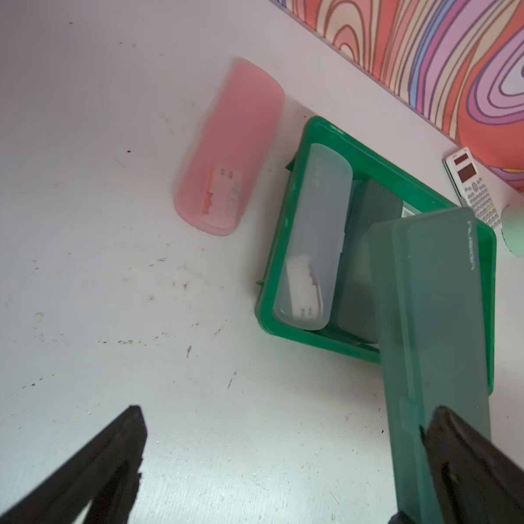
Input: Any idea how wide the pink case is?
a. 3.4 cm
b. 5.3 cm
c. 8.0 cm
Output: c.
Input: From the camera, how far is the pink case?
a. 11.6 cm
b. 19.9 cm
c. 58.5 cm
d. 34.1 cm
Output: d.
